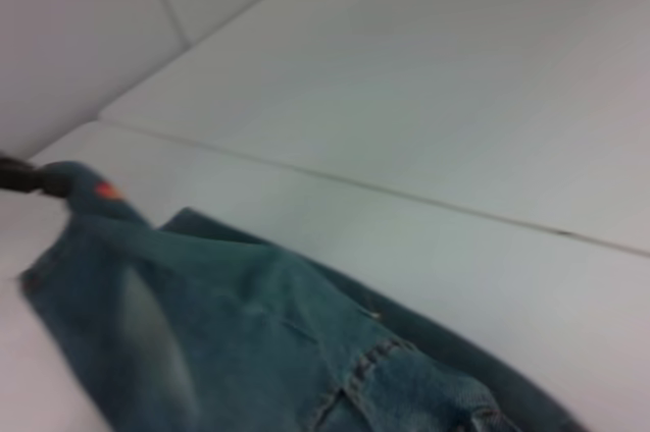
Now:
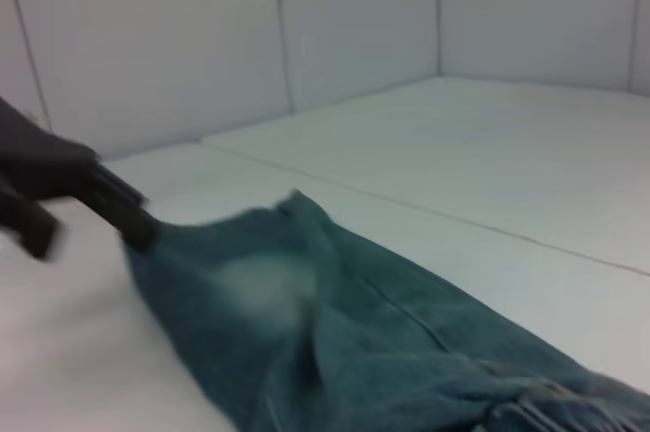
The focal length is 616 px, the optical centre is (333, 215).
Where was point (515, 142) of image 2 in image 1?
[422, 46]
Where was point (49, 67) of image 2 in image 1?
out of view
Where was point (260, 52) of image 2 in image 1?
[132, 2]
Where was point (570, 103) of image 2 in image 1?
out of view
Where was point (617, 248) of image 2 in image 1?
[522, 199]
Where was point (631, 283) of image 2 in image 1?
[534, 252]
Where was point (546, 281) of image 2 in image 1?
[453, 267]
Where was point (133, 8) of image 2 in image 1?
out of view
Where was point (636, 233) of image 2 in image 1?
[540, 172]
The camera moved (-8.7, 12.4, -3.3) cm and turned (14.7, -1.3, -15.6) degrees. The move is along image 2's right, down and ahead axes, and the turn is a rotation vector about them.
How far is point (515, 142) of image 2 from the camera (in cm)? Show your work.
In image 1: (422, 46)
Lens distortion: small
Without the rotation = (422, 46) rotated by (-14.7, 1.3, 15.6) degrees = (453, 237)
Shift in y = 237 - 142 = 95 px
Pixels from centre = 237 - 215 = 22 px
Depth = (focal length × move down - pixels from centre × move ahead) / shift = (616 × 12.4 - 22 × (-3.3)) / 95 = (7638.4 - (-72.6)) / 95 = 7711 / 95 = 81.2 cm
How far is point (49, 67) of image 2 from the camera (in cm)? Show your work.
In image 1: out of view, so can't triangulate
Estimated depth ≈ 78.2 cm
